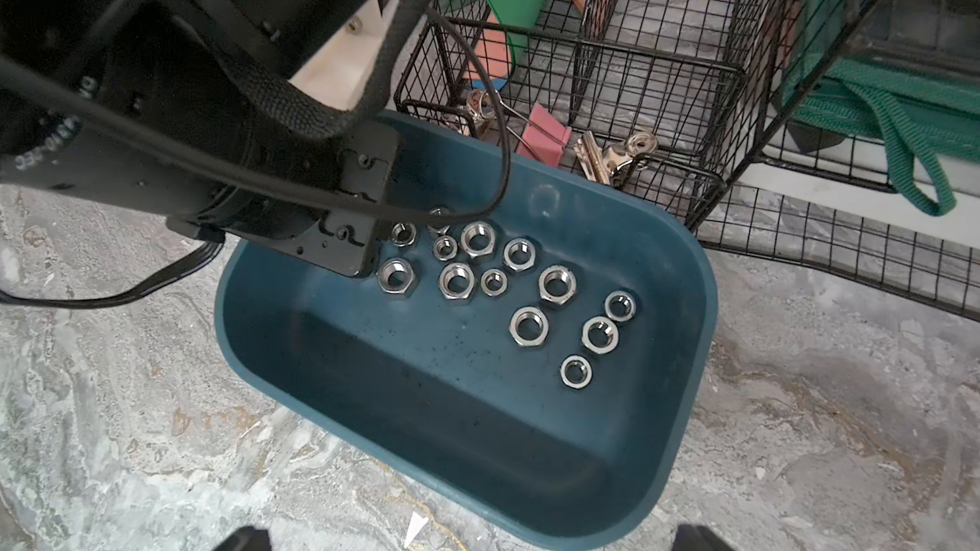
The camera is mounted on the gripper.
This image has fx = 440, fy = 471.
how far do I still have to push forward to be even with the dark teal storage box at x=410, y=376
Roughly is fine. 0.17 meters
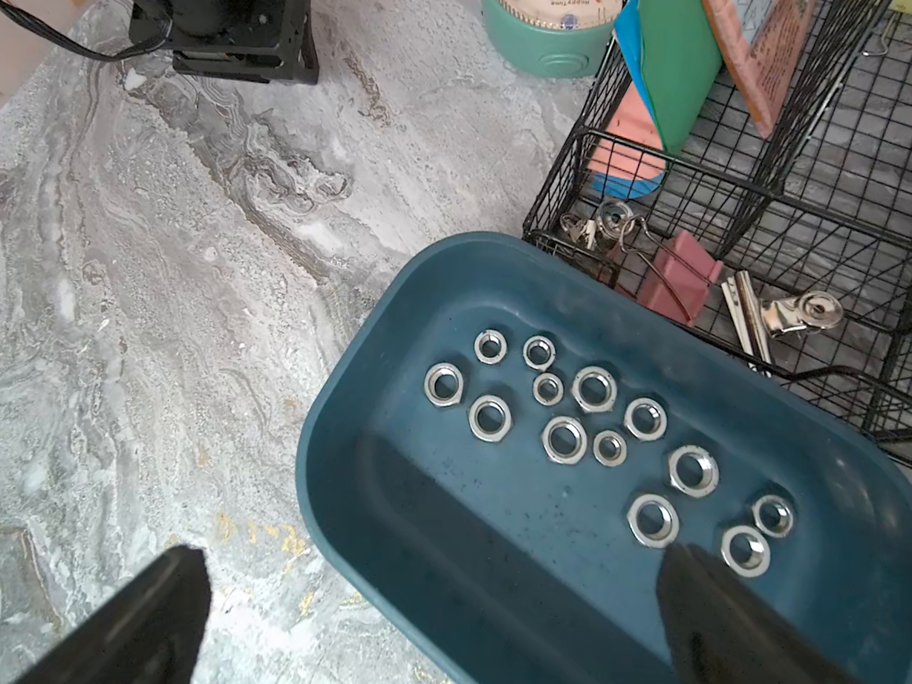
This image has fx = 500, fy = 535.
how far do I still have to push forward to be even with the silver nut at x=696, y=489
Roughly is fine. 0.12 meters
